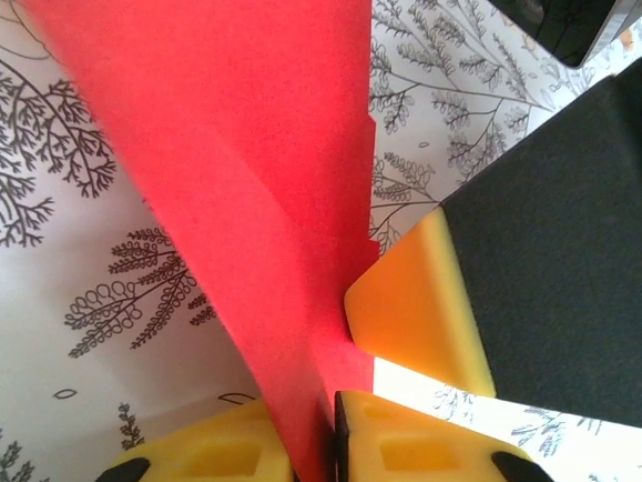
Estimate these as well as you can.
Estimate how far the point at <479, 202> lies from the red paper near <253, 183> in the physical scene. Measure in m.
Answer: 0.046 m.
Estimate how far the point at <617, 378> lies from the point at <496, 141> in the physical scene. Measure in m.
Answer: 0.113 m.
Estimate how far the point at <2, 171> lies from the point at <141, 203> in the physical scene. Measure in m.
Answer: 0.024 m.
